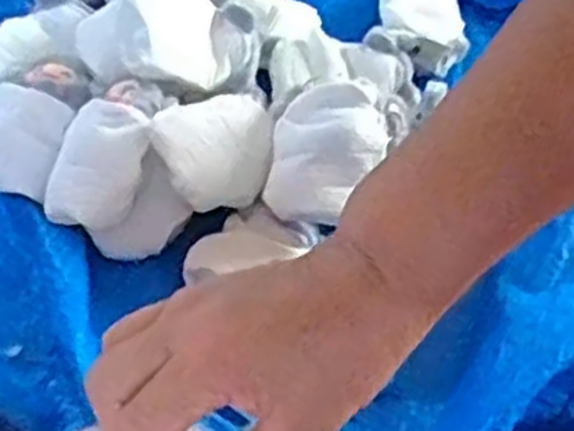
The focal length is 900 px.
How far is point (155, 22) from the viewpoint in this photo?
3.249 ft

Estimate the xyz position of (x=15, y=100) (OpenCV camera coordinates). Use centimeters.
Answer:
(-30.1, -12.8, 99.2)

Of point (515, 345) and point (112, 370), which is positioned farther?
point (515, 345)

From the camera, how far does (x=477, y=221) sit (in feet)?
1.123

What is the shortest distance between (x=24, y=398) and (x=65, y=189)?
23.1 cm

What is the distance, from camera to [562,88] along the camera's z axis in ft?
1.077

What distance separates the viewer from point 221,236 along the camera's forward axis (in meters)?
0.984

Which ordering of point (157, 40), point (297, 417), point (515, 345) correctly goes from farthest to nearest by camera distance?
point (157, 40), point (515, 345), point (297, 417)

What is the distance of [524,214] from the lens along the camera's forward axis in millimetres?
339

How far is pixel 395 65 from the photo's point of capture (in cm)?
113.6

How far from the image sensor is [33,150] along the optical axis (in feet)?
3.287

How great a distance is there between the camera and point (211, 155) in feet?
3.128

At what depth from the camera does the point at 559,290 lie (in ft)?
3.134

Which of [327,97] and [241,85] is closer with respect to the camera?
[327,97]

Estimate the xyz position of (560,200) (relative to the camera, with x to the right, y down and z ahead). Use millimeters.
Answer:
(100, -5, 337)

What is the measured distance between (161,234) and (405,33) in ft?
1.355

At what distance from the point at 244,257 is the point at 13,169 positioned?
27.7cm

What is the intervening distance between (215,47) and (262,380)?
0.771m

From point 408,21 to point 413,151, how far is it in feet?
2.769

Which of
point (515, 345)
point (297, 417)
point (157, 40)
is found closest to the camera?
point (297, 417)

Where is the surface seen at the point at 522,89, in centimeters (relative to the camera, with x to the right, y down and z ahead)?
(8.4, -4.5, 33.3)

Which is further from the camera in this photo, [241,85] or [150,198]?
[241,85]

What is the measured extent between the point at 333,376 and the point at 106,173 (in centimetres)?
65.6
